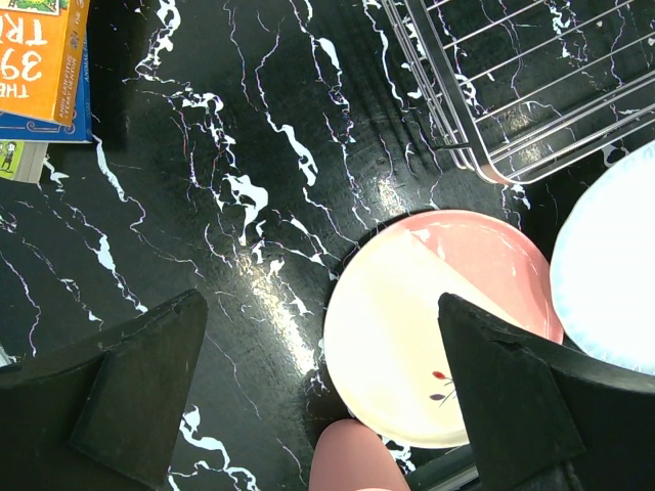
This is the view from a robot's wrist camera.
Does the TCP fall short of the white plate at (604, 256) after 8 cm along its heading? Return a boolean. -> True
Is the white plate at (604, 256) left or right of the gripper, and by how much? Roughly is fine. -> It's 23 cm right.
